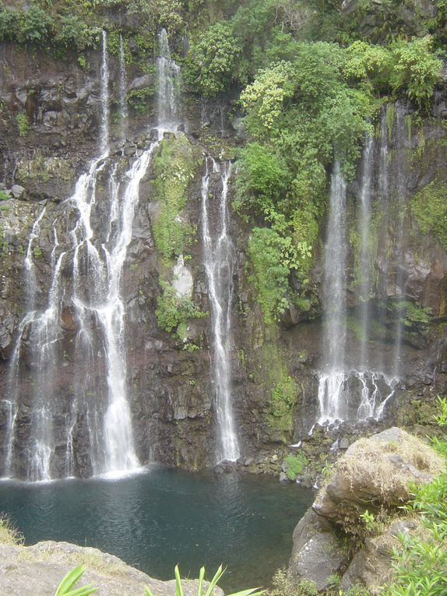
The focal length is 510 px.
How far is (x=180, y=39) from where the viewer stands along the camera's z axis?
885 inches

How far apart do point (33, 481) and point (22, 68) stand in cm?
1617

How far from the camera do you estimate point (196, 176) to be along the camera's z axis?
18.2 m

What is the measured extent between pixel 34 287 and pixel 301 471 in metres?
10.1

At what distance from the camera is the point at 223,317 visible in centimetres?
1705

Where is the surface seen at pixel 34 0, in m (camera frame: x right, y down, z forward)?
(-7.56, -11.91, 20.61)

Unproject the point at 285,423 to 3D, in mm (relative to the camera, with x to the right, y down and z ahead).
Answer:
(1965, 3980, 16344)

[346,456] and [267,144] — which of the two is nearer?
[346,456]

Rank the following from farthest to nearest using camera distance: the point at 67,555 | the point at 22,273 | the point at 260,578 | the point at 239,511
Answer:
1. the point at 22,273
2. the point at 239,511
3. the point at 260,578
4. the point at 67,555

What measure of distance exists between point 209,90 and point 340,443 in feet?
48.1

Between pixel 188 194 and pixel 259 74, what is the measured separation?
5.63 m

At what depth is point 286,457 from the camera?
50.6ft

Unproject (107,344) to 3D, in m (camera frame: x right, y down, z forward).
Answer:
(-3.71, 1.50, 16.52)

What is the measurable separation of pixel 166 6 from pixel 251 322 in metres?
14.7

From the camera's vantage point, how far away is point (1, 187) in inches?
741

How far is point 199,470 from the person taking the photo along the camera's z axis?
15.7 meters

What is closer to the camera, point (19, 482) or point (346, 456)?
point (346, 456)

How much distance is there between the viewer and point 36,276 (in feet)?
54.6

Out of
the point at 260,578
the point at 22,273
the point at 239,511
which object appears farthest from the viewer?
the point at 22,273

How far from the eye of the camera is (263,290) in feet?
55.1

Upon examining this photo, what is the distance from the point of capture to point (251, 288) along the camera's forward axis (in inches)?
671

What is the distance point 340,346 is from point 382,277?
8.95ft

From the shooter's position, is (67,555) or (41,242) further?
(41,242)
